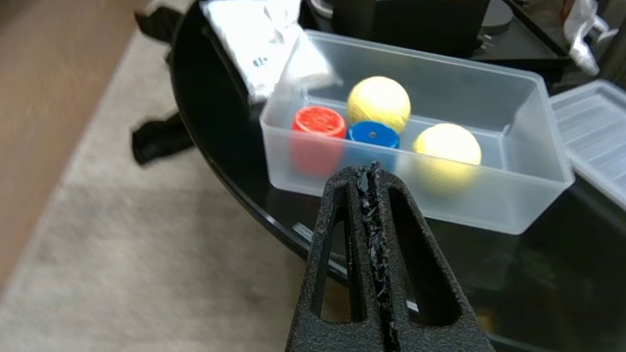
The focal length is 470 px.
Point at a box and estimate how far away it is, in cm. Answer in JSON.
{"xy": [489, 205], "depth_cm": 39.2}
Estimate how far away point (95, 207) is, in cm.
92.0
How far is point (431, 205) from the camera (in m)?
0.407
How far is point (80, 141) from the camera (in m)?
1.045
